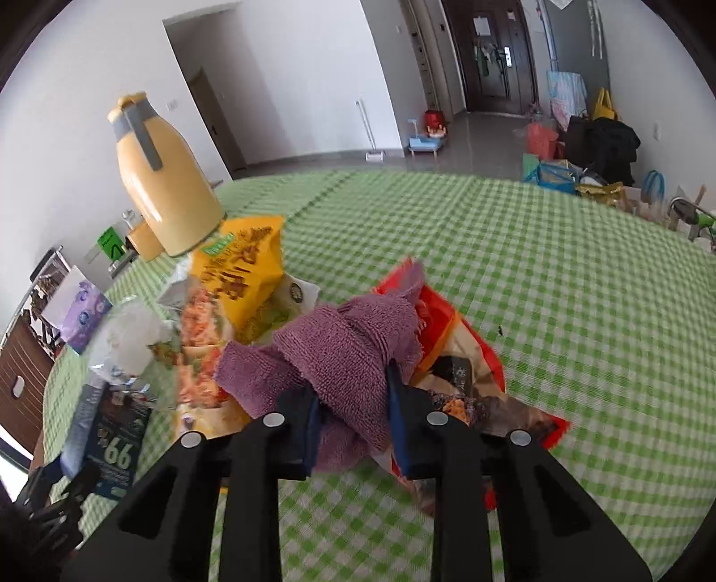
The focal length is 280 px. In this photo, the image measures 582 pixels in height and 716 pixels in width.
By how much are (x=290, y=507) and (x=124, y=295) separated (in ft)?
1.729

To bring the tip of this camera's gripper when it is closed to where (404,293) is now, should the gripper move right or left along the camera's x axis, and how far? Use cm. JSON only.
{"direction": "right", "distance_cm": 2.5}

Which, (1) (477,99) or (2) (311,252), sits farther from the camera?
(1) (477,99)

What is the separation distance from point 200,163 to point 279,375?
2813mm

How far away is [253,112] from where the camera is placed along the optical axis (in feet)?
9.401

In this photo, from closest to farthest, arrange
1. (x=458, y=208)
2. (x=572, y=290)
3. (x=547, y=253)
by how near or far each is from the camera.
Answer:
1. (x=572, y=290)
2. (x=547, y=253)
3. (x=458, y=208)

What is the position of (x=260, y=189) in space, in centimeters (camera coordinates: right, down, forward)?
(-19.6, -21.9, 51.2)

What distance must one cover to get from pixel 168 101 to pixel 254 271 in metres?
2.801

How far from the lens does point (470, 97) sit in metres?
3.144

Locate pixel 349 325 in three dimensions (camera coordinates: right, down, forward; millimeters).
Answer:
(-3, 12, 115)

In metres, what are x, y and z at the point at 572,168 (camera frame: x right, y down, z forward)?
(1.168, -0.690, 1.024)

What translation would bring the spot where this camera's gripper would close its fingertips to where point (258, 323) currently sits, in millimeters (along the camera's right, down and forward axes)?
(-68, -18, 50)

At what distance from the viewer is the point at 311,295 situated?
191 millimetres

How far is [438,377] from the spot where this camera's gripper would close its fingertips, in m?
0.042

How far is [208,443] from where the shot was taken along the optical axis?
2.61 inches

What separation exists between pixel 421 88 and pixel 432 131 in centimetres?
63.3

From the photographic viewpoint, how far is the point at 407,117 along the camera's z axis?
7.499 ft

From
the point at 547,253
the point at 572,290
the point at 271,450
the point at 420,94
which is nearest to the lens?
the point at 271,450

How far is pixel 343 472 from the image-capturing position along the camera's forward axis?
0.133m

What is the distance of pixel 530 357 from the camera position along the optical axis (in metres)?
0.147

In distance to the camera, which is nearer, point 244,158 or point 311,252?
point 311,252

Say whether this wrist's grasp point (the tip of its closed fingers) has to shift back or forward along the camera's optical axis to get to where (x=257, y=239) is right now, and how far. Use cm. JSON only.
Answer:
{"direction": "forward", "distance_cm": 6.5}

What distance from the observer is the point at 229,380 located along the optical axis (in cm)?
10.8

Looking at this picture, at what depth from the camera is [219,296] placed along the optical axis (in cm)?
15.6

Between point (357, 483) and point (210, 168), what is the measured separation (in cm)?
288.1

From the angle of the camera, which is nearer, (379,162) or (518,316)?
(518,316)

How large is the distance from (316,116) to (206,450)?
3.212 meters
